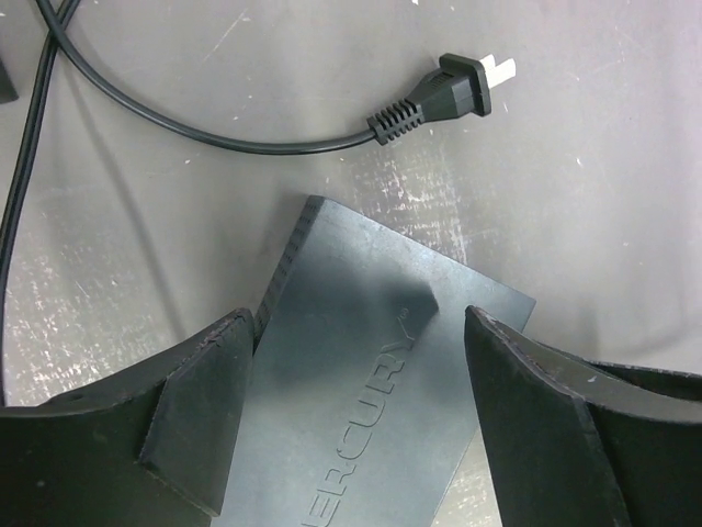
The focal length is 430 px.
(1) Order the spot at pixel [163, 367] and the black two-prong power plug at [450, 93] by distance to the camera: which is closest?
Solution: It looks like the spot at pixel [163, 367] is nearer.
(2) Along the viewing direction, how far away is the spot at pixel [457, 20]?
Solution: The depth is 171 millimetres.
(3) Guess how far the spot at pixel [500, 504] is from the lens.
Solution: 111 millimetres or so.
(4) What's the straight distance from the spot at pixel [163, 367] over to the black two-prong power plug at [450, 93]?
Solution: Looks like 126 millimetres.
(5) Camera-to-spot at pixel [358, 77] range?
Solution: About 163 millimetres from the camera.
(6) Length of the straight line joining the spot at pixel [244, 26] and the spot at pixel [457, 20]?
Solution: approx 84 millimetres
